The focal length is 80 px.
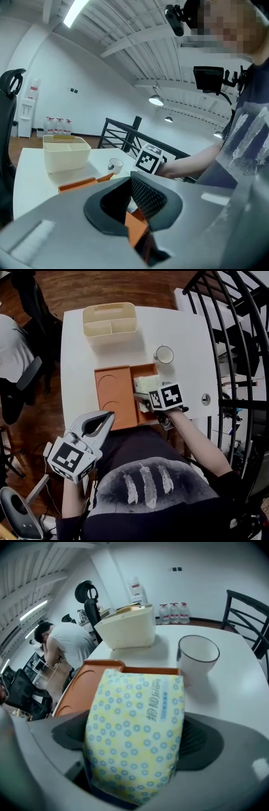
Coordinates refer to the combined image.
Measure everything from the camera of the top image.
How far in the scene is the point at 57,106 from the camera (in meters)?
1.613

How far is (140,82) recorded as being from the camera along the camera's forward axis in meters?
3.240

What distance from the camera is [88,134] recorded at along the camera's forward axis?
8.772 ft

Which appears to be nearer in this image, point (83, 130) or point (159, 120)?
point (83, 130)

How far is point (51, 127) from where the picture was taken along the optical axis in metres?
1.449

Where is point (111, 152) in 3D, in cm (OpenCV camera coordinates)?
(-21.4, 16.7, 71.7)

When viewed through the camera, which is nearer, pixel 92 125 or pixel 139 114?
pixel 92 125

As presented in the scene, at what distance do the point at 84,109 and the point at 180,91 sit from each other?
375.1cm

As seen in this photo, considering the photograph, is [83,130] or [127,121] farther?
[127,121]

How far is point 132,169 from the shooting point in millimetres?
588

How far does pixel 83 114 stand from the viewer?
7.596 ft

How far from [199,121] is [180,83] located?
2.752 meters

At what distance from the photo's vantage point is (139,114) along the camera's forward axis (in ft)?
14.639

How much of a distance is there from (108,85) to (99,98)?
1.869 ft

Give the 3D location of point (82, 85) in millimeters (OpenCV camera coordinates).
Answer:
(-1543, -1499, 1956)

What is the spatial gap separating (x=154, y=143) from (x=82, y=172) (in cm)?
86.0

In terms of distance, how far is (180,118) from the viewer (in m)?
4.479
